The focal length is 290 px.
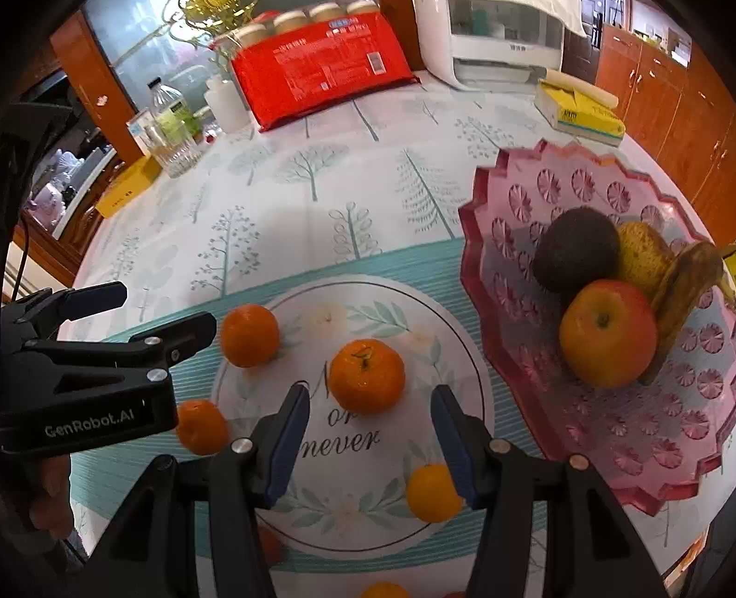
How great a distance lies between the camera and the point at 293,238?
25.3 centimetres

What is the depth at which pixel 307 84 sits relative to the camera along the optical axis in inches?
13.68

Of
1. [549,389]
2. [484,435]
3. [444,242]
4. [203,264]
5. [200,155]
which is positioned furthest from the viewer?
[200,155]

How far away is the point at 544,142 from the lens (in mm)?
173

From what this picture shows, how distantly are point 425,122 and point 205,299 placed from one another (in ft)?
1.137

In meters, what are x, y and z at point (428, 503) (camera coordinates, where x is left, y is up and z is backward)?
(-0.031, -0.104, -0.115)

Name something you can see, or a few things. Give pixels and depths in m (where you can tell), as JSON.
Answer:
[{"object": "white plate", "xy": [466, 364], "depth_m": 0.174}, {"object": "tablecloth", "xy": [323, 206], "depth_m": 0.268}, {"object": "apple", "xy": [608, 334], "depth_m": 0.114}, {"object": "pink bowl", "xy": [601, 183]}, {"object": "mandarin", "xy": [368, 377], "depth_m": 0.147}]

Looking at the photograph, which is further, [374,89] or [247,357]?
[374,89]

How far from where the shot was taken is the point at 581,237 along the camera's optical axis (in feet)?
0.461

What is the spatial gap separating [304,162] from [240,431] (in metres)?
0.302

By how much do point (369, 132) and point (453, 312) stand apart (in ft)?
0.910

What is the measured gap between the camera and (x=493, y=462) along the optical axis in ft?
0.191

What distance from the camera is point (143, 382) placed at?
0.067 metres

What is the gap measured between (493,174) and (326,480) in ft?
0.741

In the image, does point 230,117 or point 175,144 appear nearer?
point 175,144

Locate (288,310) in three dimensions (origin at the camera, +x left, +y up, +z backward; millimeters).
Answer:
(62, -9, -216)

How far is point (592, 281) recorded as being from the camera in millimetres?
135

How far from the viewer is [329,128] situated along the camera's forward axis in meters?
0.357
